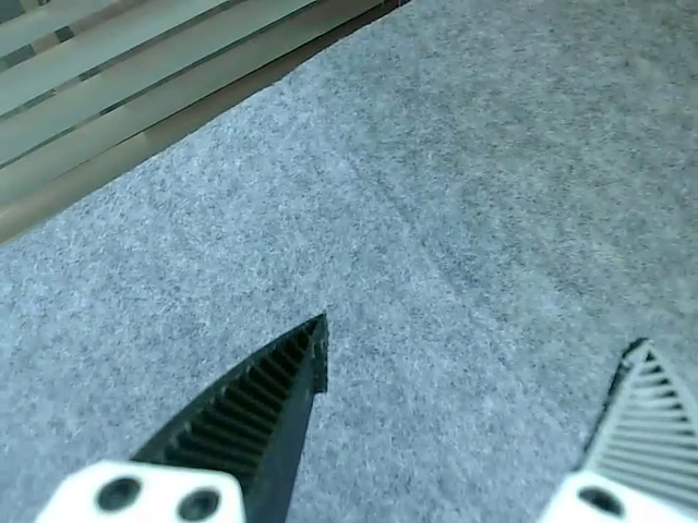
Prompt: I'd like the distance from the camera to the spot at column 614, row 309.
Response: 7.3 in from the camera.

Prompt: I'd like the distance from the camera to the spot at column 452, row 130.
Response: 8.8 in from the camera.

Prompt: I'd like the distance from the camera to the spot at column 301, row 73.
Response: 9.7 in from the camera.

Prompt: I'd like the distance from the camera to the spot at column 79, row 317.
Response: 8.0 in from the camera.

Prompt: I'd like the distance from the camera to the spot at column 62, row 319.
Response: 8.0 in from the camera.

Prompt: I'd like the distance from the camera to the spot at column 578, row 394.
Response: 6.8 in from the camera.

